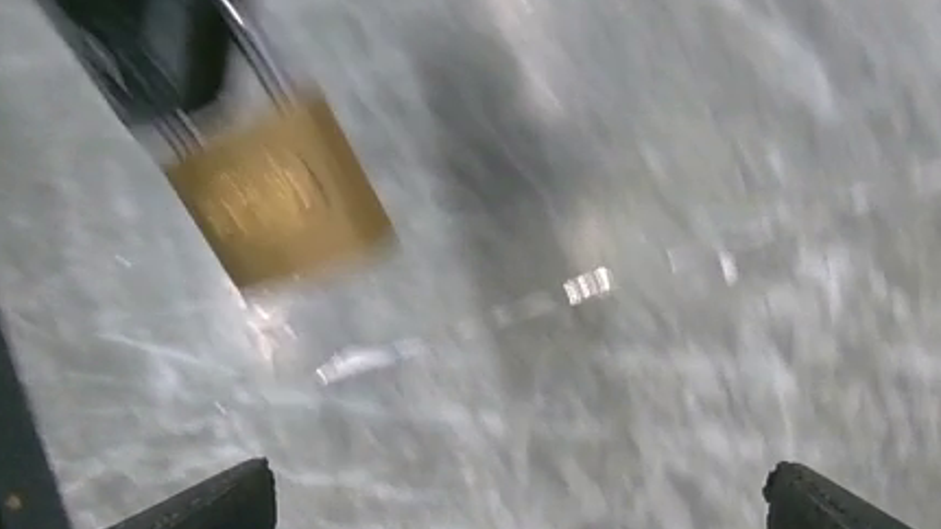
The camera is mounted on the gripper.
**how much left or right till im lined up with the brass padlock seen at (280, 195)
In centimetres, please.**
Left: 4.4 cm

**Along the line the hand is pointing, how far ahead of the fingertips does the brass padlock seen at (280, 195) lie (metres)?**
About 0.043 m

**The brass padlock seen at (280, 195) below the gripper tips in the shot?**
No

